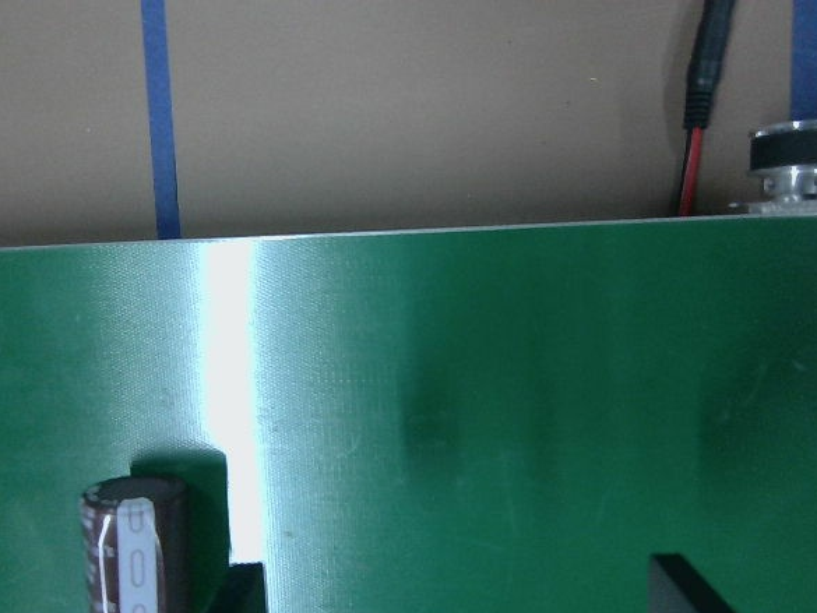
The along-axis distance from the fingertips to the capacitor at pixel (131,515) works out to three centimetres.
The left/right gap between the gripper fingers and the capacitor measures nine centimetres left.
